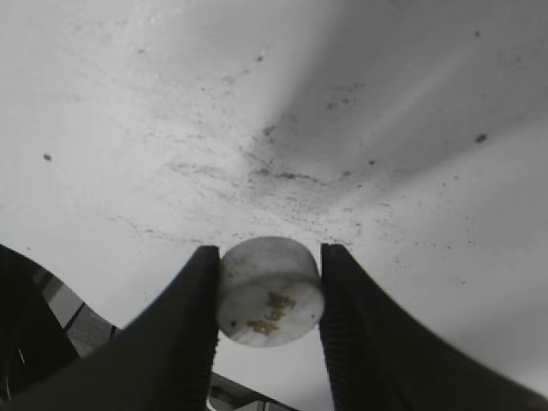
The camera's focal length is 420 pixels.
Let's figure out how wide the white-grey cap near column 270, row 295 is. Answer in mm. 26
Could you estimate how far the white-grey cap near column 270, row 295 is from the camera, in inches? 4
